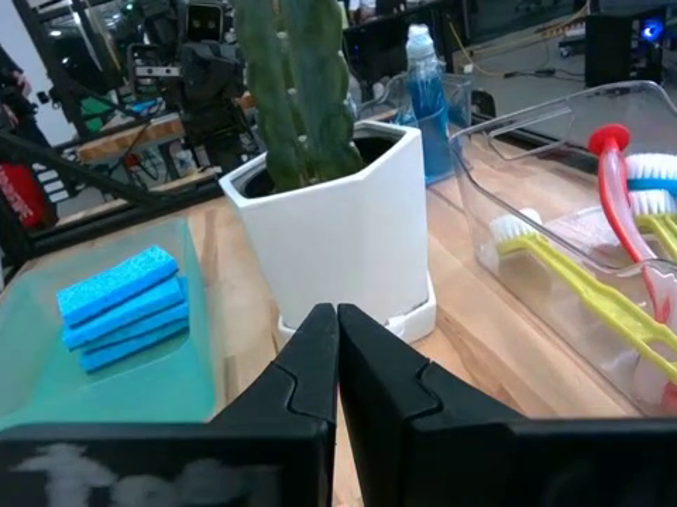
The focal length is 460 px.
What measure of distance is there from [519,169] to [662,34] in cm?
331.2

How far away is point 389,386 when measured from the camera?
0.068 metres

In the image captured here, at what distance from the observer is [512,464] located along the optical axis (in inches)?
1.47

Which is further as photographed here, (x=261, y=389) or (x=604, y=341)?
(x=604, y=341)

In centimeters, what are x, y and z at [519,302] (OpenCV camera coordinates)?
(13.3, 3.6, 35.2)

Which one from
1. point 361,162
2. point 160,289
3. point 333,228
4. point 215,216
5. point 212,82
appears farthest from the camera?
point 215,216

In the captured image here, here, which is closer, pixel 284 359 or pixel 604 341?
pixel 284 359

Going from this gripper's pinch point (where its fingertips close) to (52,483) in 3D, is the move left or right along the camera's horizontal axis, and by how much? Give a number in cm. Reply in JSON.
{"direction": "left", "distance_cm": 2.2}

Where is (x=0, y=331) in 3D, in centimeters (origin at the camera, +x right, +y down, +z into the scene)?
(-30.4, 7.1, 38.7)

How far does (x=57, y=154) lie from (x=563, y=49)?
16.200 ft

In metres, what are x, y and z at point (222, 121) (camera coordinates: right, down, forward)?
(-0.179, -0.202, 0.687)

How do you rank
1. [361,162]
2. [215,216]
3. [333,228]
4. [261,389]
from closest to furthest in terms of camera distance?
[261,389], [333,228], [361,162], [215,216]

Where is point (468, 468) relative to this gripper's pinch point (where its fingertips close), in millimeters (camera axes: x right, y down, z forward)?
(11, 3, -65)

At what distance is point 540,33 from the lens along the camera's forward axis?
16.984 ft

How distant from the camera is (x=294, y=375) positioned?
0.070 meters

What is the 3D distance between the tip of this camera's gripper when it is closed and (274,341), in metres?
0.274

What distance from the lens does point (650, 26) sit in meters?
2.982

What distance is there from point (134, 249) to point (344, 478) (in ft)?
1.106

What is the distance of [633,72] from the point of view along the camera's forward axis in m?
3.116

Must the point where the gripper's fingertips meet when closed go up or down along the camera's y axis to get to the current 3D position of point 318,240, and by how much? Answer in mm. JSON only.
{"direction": "up", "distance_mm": 26}

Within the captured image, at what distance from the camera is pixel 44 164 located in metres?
0.645

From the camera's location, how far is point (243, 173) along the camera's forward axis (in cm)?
33.4

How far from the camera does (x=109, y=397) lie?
27.6 cm

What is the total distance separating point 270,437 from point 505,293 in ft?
1.164

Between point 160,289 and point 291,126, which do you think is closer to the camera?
point 291,126

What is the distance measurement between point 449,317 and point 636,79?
140.27 inches

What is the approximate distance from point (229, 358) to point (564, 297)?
256 millimetres
